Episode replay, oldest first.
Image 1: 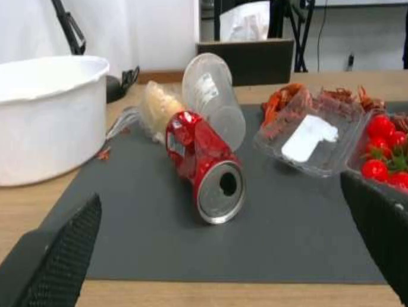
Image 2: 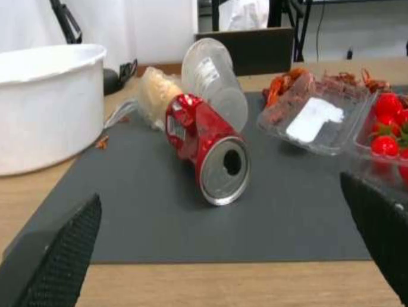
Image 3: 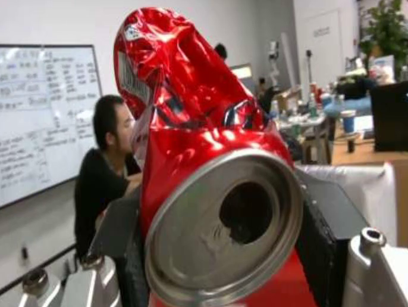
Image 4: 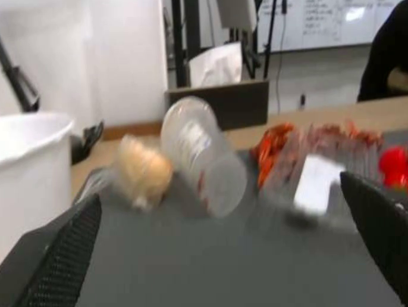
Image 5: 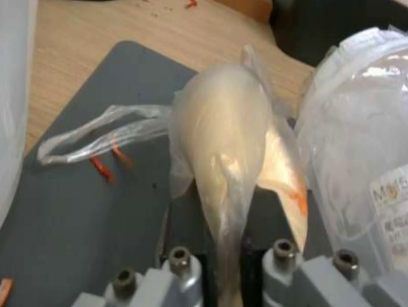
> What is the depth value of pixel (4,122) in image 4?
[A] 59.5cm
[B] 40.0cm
B
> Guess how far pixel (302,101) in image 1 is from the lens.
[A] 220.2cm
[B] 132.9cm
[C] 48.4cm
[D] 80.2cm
C
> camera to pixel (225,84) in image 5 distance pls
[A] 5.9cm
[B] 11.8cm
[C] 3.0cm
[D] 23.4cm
B
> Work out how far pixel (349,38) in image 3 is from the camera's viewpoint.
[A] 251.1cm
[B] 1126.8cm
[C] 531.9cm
C
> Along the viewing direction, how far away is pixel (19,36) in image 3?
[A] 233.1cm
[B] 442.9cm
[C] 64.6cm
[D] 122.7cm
A
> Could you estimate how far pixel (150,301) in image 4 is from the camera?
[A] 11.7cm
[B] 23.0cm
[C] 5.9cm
B
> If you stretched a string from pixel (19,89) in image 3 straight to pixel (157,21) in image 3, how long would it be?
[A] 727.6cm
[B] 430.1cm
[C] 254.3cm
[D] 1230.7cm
C
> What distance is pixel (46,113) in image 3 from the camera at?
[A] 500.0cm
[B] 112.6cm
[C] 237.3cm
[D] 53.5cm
C
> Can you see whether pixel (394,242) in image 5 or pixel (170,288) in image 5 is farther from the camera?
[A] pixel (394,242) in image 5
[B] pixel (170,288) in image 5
A
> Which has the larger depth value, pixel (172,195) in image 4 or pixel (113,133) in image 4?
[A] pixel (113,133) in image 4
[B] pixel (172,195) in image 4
A
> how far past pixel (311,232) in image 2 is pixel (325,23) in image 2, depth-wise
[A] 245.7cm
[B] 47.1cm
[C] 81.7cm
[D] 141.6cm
A
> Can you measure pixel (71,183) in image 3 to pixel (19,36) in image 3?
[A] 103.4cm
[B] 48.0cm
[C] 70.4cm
A
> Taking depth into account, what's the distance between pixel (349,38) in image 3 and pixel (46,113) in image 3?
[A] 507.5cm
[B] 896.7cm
A
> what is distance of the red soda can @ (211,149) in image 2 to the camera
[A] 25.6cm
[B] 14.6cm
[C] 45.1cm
A
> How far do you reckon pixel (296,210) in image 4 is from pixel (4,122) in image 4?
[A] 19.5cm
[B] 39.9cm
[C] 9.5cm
B
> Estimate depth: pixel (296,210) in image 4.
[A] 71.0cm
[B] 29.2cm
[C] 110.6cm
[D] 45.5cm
B
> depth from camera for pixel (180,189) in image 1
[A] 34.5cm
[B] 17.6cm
A
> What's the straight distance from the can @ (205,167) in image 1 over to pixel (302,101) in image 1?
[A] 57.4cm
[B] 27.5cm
B
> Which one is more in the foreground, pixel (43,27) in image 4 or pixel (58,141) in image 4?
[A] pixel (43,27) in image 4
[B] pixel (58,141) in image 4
B
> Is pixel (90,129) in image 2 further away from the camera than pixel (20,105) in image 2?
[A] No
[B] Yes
B
